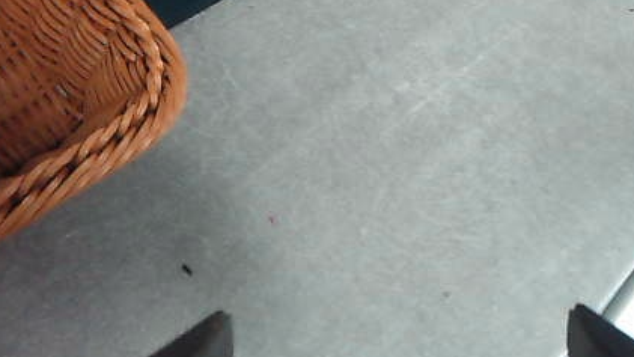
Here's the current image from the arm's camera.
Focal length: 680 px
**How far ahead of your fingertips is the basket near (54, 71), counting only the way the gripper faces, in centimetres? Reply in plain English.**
Measured along the approach axis, the fingertips are short of the basket near (54, 71) by 18 centimetres.

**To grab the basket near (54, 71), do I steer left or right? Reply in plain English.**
From the hand's current position, the basket near (54, 71) is to the left.

